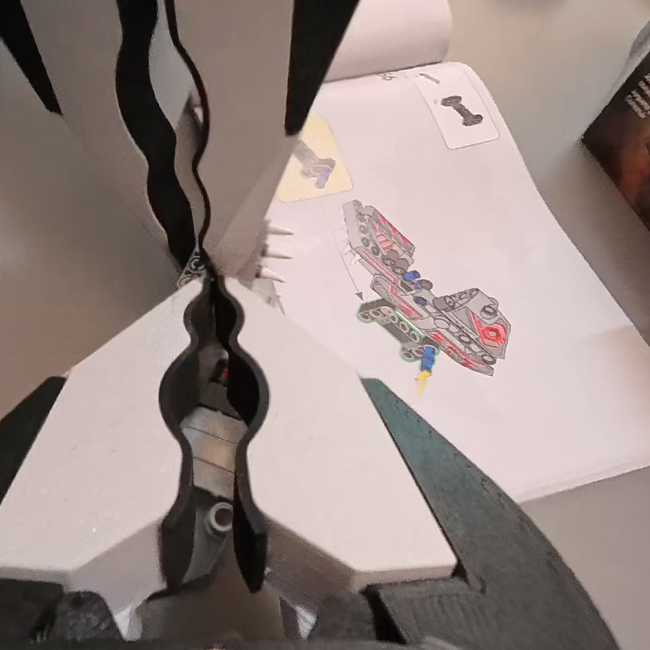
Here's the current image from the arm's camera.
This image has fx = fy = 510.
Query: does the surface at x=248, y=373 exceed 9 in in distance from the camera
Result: Nope
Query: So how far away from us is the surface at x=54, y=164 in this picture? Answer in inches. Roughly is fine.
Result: Around 8 in
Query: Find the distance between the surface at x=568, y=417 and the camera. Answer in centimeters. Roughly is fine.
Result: Around 19 cm
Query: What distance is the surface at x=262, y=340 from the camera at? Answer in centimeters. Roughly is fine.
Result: Around 11 cm
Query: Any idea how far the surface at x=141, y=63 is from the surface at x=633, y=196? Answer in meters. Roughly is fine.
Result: Around 0.21 m
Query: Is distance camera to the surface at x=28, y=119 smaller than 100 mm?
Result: Nope
